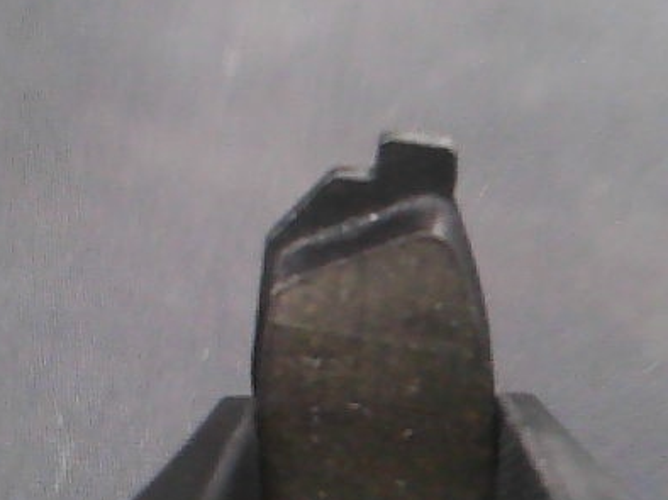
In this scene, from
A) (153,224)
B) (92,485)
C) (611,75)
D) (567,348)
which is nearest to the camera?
(92,485)

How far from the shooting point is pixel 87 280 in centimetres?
35.8

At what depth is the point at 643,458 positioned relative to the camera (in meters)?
0.318

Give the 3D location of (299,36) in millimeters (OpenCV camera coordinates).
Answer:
(-19, -114, 448)

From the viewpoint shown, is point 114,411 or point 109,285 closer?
point 114,411

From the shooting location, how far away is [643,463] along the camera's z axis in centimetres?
31.7

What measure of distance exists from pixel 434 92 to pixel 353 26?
64 mm

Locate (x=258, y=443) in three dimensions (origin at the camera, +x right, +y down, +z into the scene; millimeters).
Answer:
(-10, 26, 116)

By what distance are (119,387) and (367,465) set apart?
0.759 ft

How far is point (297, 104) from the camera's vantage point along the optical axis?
16.51 inches

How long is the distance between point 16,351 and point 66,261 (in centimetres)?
4.4

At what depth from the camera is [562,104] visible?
0.425 meters

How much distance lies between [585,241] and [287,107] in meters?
0.159

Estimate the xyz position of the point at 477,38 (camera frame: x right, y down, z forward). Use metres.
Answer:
(0.078, -0.116, 0.452)

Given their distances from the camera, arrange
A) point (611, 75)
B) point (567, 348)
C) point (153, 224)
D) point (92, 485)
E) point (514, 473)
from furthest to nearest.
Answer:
point (611, 75) → point (153, 224) → point (567, 348) → point (92, 485) → point (514, 473)

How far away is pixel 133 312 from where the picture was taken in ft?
1.148

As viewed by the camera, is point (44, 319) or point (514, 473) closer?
point (514, 473)

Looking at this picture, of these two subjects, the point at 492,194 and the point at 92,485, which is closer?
the point at 92,485

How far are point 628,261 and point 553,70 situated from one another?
0.406 ft

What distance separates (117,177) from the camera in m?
0.390

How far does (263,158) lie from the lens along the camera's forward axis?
39.9 centimetres

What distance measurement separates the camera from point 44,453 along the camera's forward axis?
12.46 inches

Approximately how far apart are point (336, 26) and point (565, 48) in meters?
0.125
